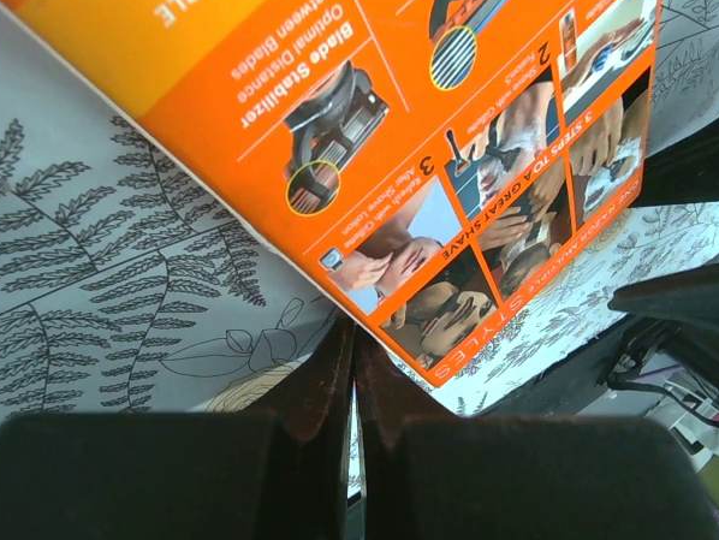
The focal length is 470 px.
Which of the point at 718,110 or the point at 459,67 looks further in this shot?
the point at 718,110

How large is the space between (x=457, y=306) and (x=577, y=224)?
48mm

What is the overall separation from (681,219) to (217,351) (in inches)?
11.39

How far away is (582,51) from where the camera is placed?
9.8 centimetres

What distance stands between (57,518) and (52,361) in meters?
0.083

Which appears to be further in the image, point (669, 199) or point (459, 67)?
point (669, 199)

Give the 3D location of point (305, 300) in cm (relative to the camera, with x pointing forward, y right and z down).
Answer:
(13.3, -1.5, 0.9)

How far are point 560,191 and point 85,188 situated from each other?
11.1 cm

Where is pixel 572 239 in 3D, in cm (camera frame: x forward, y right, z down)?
(14.8, 6.7, -0.9)

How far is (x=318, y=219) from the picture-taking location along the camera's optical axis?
0.086 m

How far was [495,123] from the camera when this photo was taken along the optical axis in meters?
0.096

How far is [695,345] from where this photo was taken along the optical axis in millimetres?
410

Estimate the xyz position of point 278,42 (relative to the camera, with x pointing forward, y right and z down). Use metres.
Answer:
(0.065, -0.011, -0.031)

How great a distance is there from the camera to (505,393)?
289 mm

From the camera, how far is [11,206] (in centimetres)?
7.7

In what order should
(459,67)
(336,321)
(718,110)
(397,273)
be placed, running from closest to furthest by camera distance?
(459,67), (397,273), (336,321), (718,110)

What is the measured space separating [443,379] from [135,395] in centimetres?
9.2

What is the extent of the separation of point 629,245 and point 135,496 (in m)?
0.285

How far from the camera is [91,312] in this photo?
0.097 metres

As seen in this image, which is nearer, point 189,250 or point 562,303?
point 189,250

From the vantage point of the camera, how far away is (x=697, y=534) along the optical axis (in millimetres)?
29

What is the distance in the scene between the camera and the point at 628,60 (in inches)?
4.27

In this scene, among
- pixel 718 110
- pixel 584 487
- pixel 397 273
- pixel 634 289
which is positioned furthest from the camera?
pixel 718 110
